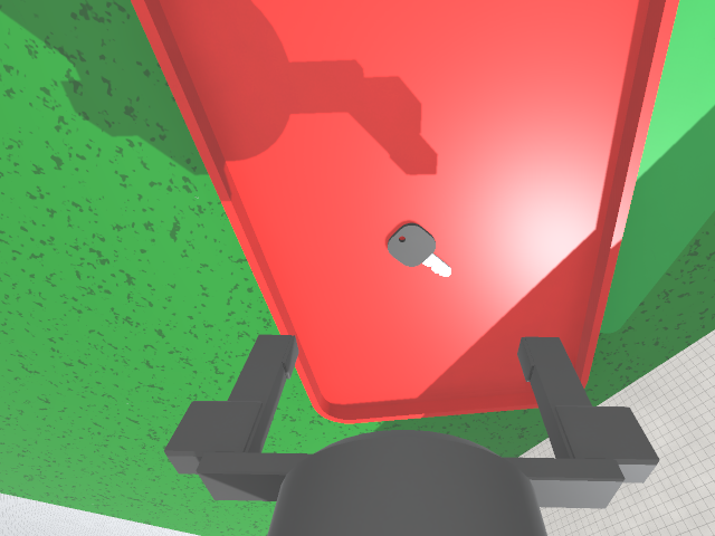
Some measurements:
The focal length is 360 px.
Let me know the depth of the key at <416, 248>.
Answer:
Approx. 207mm
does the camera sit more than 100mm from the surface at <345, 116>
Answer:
Yep
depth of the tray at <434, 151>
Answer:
Approx. 178mm
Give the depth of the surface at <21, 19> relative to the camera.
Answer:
Approx. 170mm
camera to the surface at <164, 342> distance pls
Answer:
Approx. 280mm
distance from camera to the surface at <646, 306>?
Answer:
Approx. 223mm
